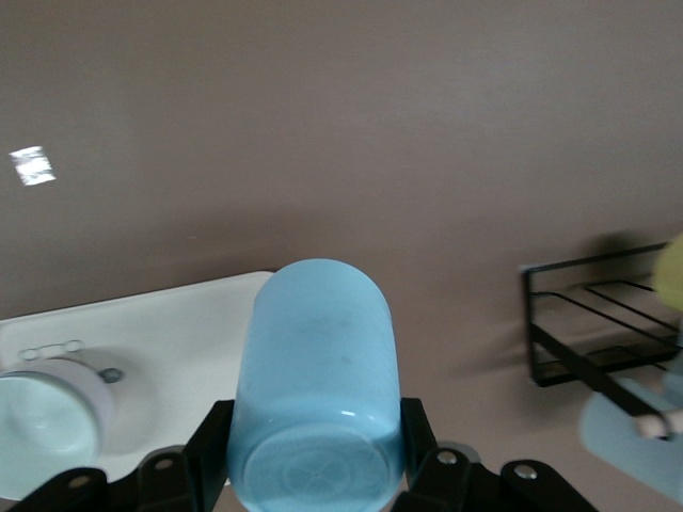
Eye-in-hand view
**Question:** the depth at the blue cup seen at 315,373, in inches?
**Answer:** 5.5 inches

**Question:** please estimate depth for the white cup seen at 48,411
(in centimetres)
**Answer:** 39.2 centimetres

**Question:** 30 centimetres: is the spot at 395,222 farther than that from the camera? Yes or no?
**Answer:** yes

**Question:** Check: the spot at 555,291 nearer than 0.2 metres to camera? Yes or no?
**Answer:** no

